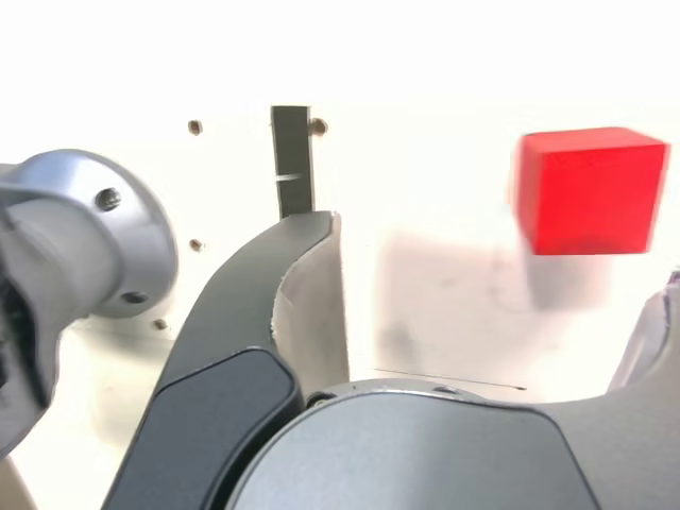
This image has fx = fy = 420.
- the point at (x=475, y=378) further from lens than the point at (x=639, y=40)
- Yes.
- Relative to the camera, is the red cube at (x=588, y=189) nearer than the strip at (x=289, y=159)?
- Yes.
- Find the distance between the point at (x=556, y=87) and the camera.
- 17 centimetres.
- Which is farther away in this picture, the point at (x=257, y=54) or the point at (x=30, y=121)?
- The point at (x=30, y=121).
